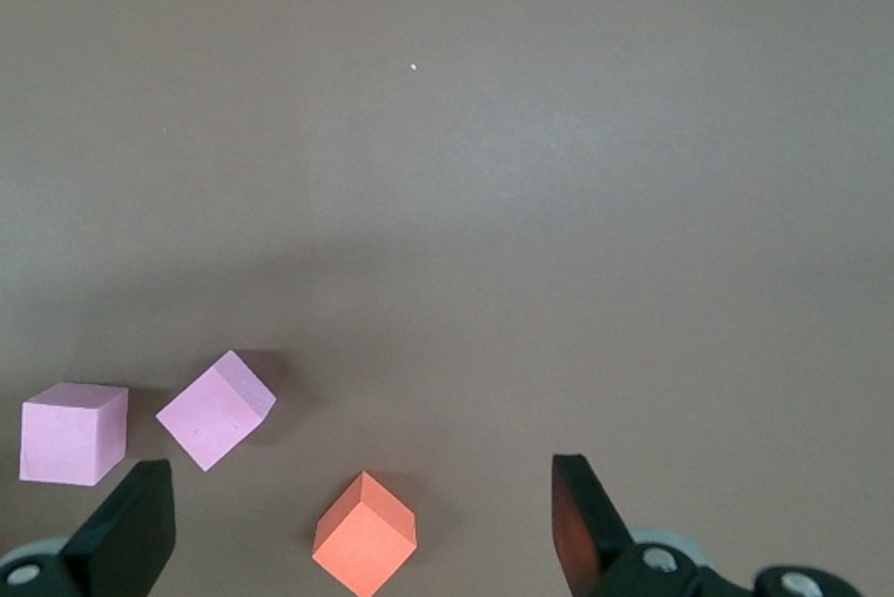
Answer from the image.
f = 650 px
Input: How far left/right must the TCP travel to sit in line with the small matte purple foam cube seen at (226, 401)? Round it.
Output: 0.13 metres left.
Input: Could you work out how far sideways the hand needs to shift to line up with the small pink block seen at (75, 421)? Round it.
Output: 0.25 metres left.
Input: Please tell me how far I should go up or down in the gripper frame to center on the orange block seen at (366, 534). Round it.
Output: 0.22 metres down.
Input: Along the tool's pointing axis, how far past the tip is the small matte purple foam cube seen at (226, 401)? Round it.
Output: 0.33 metres.
Input: Say the depth of the orange block seen at (366, 534). Round it.
Output: 0.51 metres.
